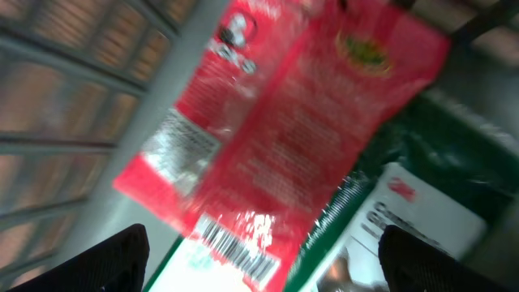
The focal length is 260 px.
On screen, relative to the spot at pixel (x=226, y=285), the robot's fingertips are higher.
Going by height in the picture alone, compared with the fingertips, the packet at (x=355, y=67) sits higher.
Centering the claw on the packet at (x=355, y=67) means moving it 46 millimetres to the right and 51 millimetres up.
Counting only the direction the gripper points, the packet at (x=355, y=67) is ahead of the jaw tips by 58 millimetres.
